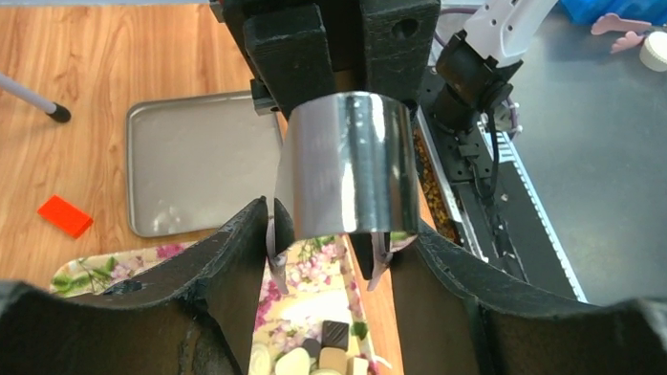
distance left right from fingers to the red block at pixel column 66, row 217, in millimeters? Answer in a sentence.
The left/right gap between the gripper fingers and the red block at pixel column 66, row 217 measures 278 mm left.
distance left right from fingers to the floral tray at pixel column 322, row 298, in millimeters? Answer in a sentence.
The left/right gap between the gripper fingers and the floral tray at pixel column 322, row 298 measures 8 mm left.
how far do I still have to push forward to be even with the floral tray at pixel column 322, row 298
Measure in millimeters. Answer in a sentence.
Along the tool axis, the floral tray at pixel column 322, row 298 sits beyond the tool tip by 79 mm.
How much does the wrist need to advance for the fingertips to be even with the red block at pixel column 66, row 217, in millimeters? Answer in a sentence.
Looking down the gripper's axis, the fingertips are behind the red block at pixel column 66, row 217 by 143 mm.
